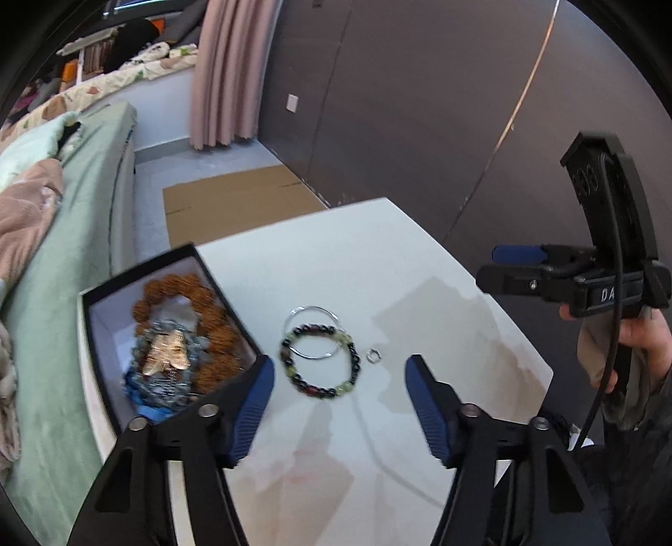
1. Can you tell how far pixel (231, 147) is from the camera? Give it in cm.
135.4 cm
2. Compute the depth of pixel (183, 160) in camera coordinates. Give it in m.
1.173 m
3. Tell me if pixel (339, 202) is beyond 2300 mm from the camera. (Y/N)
N
